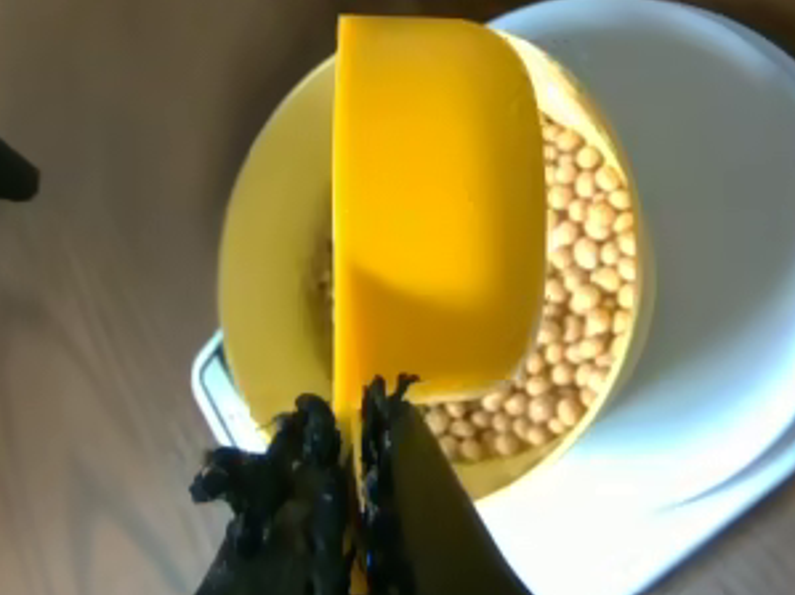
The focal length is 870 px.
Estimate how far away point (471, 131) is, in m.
0.125
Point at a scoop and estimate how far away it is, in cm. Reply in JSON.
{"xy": [437, 134], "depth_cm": 12.5}
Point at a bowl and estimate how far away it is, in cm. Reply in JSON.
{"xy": [272, 309], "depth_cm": 22.8}
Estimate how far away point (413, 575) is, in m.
0.061
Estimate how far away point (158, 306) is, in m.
0.371
